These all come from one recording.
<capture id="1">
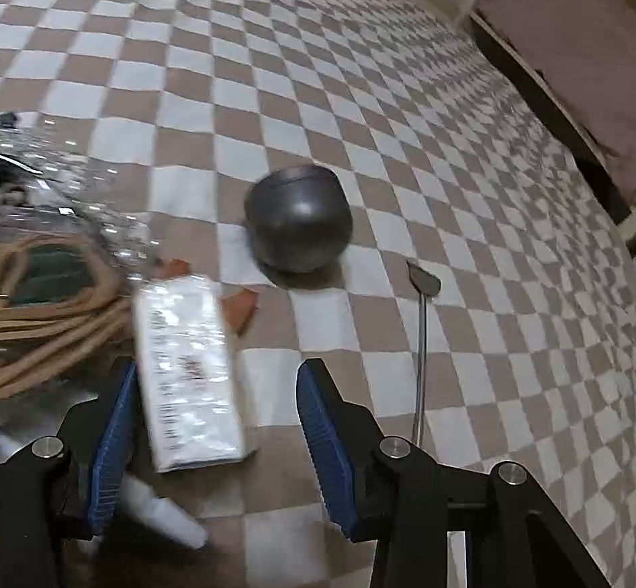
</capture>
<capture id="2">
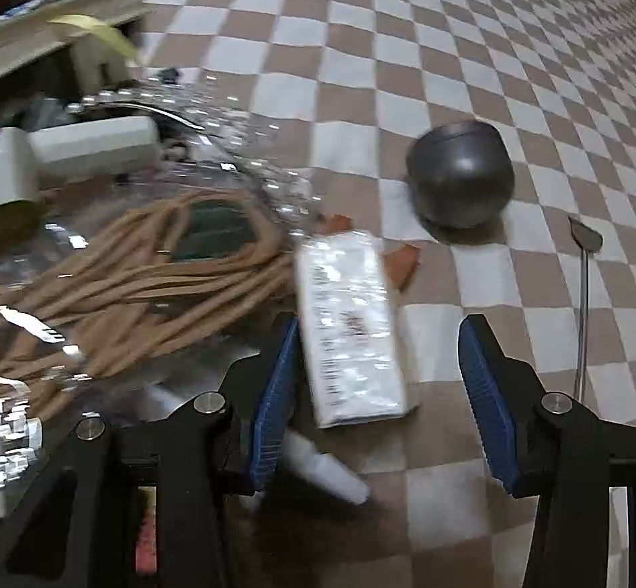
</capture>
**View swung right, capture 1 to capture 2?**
no

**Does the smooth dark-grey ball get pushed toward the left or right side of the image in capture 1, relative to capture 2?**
left

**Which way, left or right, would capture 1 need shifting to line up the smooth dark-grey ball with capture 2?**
right

